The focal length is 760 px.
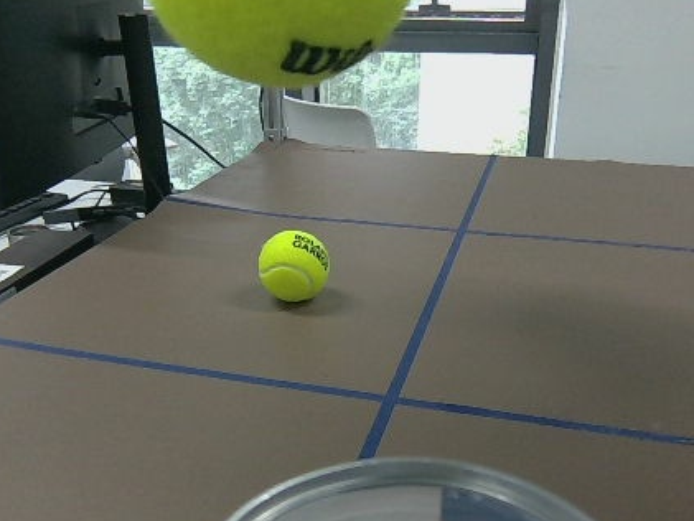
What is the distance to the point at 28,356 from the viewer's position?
25.23 inches

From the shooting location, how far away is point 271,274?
28.34 inches

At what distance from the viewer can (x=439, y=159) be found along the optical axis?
1259mm

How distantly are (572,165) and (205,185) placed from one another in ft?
1.892

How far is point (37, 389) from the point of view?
59.3 cm

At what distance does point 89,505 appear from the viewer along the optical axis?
0.466 meters

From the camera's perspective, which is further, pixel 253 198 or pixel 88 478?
pixel 253 198

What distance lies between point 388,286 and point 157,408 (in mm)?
293

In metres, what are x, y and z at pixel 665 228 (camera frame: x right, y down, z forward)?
(0.391, -0.039, 0.941)

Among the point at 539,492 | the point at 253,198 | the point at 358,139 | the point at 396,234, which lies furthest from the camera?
the point at 358,139

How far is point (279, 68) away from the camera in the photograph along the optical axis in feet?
0.785

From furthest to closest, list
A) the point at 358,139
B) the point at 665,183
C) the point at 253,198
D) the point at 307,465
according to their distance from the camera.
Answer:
1. the point at 358,139
2. the point at 665,183
3. the point at 253,198
4. the point at 307,465

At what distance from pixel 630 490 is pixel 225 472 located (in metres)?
0.260

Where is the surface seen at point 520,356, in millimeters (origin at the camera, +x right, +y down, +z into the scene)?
(145, 81, 638)

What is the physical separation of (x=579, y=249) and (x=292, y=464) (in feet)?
1.645

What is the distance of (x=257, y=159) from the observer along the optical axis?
1.260 m

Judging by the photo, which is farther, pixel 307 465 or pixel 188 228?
pixel 188 228

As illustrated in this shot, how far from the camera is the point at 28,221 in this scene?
1.250 meters

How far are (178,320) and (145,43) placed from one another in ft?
1.779

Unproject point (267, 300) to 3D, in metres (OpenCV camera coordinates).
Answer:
(-0.077, 0.040, 0.746)

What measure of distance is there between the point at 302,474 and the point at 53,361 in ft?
0.865

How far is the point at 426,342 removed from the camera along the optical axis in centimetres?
66.4

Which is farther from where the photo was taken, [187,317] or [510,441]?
[187,317]
